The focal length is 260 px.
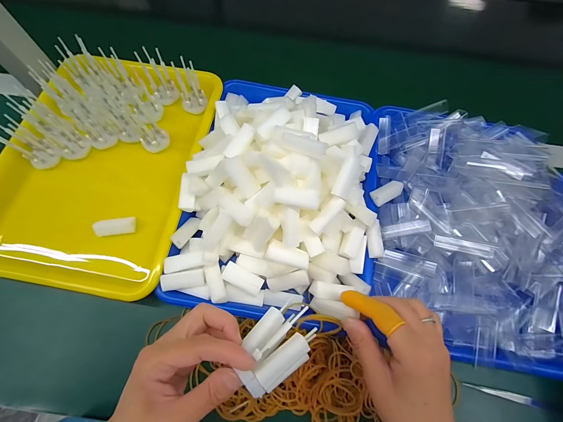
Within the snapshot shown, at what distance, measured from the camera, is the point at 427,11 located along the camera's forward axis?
1478 millimetres

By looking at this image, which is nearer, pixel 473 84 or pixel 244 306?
pixel 244 306

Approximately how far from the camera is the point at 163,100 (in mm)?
399

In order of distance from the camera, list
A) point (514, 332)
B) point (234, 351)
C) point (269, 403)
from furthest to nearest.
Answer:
point (514, 332) > point (269, 403) > point (234, 351)

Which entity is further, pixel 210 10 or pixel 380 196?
pixel 210 10

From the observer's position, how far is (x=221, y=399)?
7.74 inches

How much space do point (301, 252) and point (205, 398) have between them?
155 mm

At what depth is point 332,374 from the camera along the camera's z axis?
27.1 centimetres

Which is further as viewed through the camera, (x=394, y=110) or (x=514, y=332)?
(x=394, y=110)

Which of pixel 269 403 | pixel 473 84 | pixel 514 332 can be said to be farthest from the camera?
pixel 473 84

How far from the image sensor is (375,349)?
229mm

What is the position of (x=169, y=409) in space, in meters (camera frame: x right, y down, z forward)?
(-0.080, 0.142, 0.189)

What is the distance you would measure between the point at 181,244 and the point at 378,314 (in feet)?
0.728

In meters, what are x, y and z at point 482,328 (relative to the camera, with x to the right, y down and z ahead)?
(0.216, 0.126, 0.283)

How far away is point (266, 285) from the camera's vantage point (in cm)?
29.9

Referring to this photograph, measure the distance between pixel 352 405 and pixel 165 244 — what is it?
26.8 cm

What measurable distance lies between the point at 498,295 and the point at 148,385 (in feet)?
1.187

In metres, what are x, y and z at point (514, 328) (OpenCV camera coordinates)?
(0.267, 0.135, 0.303)

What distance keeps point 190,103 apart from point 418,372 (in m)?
0.416

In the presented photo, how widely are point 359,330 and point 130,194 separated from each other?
1.448 ft

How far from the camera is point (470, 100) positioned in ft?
4.708

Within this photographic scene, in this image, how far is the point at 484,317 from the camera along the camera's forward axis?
0.284 meters

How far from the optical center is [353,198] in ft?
1.015
